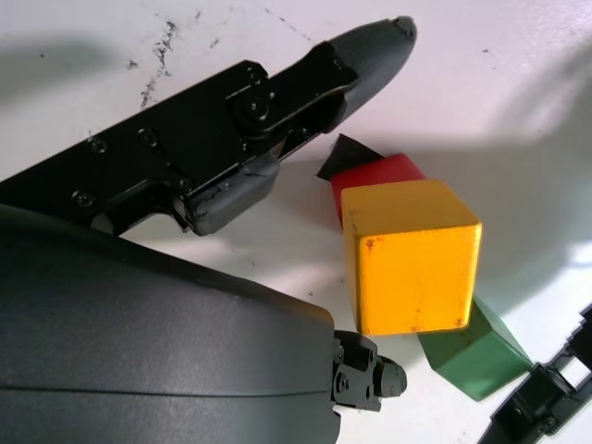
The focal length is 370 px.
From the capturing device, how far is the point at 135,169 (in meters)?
0.076

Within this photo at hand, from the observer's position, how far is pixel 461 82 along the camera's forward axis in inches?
7.64

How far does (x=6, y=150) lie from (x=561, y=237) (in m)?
0.345

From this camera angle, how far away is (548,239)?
0.235m

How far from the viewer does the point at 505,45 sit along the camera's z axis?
0.613 ft

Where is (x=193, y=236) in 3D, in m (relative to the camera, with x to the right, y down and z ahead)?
(-0.070, 0.009, 0.232)

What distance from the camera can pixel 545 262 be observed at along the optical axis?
24.3cm

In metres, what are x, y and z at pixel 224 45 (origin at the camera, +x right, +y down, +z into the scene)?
(-0.041, -0.091, 0.186)

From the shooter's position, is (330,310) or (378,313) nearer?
(378,313)

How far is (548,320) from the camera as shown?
0.867ft

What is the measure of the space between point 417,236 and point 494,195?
0.125m

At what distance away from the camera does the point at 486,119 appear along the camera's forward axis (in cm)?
20.3

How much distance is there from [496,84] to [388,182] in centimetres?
8.3

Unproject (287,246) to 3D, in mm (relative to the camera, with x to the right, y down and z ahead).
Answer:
(-11, 15, 238)

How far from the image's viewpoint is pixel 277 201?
0.734ft

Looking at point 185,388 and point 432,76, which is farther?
point 432,76

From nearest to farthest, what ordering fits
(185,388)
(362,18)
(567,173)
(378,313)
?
1. (185,388)
2. (378,313)
3. (362,18)
4. (567,173)

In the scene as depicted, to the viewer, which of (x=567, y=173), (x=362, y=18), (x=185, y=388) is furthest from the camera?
(x=567, y=173)

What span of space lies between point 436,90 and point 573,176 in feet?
0.339

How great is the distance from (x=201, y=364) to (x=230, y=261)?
18.1cm

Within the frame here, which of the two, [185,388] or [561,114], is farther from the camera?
[561,114]

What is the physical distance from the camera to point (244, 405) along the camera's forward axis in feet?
0.235
